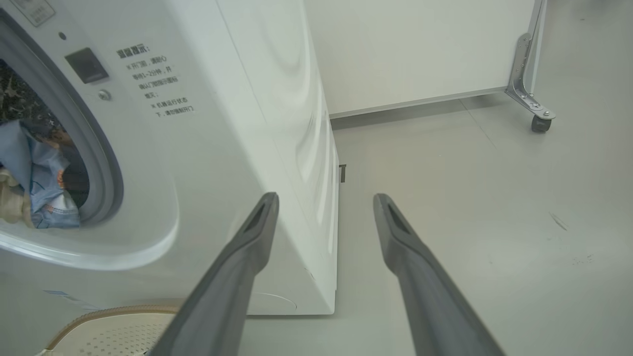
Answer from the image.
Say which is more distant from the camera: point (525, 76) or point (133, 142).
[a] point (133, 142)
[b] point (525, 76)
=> [b]
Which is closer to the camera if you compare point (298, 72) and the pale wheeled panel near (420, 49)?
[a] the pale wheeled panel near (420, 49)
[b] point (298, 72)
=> [b]
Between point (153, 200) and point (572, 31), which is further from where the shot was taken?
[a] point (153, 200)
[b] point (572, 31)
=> [b]
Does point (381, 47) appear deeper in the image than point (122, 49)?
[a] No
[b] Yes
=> [b]
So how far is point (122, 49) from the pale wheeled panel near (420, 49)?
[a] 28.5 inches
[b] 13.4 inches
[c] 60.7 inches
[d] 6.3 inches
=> [a]
